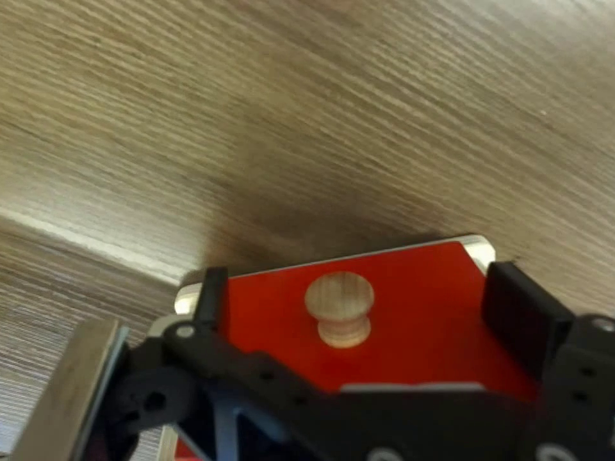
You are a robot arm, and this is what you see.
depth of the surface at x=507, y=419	90 mm.
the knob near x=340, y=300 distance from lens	168 mm.
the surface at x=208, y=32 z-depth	171 mm.
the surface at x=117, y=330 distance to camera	109 mm.
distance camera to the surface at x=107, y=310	230 mm.
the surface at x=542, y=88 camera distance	188 mm.
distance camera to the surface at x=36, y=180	195 mm.
